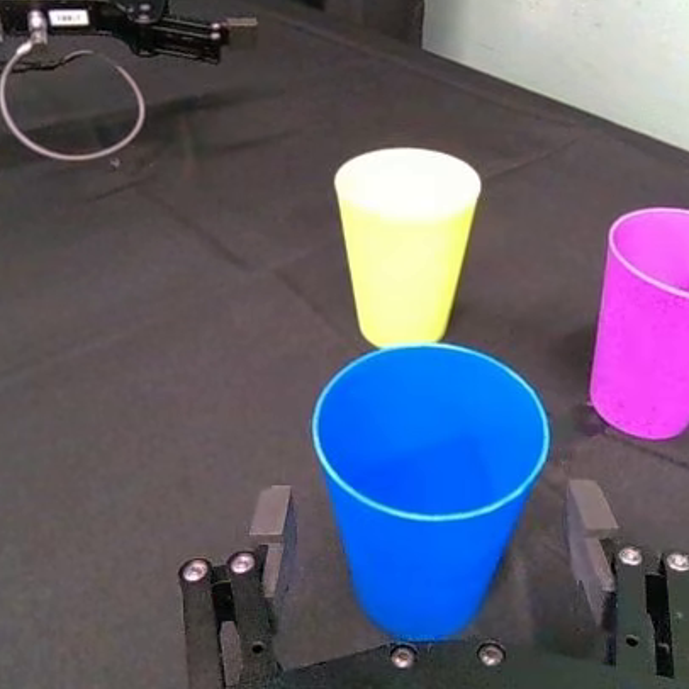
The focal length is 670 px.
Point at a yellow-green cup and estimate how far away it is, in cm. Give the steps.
Pixel: (401, 294)
Edges: (346, 255), (468, 235)
Size in pixels = sqrt((468 - 346)^2 + (255 - 235)^2) = 124 px
True size: about 5.5 cm
Depth = focal length * true size / size in pixels = 670 * 5.5 / 124 = 29.7 cm
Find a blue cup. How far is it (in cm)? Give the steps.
Pixel: (431, 435)
Edges: (358, 594), (468, 349)
Size in pixels = sqrt((468 - 358)^2 + (594 - 349)^2) = 269 px
True size: about 8.5 cm
Depth = focal length * true size / size in pixels = 670 * 8.5 / 269 = 21.2 cm
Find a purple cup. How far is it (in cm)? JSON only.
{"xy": [676, 357], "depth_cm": 24.8}
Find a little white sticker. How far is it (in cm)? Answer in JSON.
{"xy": [58, 17], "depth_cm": 39.7}
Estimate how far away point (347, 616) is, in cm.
22.2
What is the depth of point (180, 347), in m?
0.33
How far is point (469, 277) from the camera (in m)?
0.38
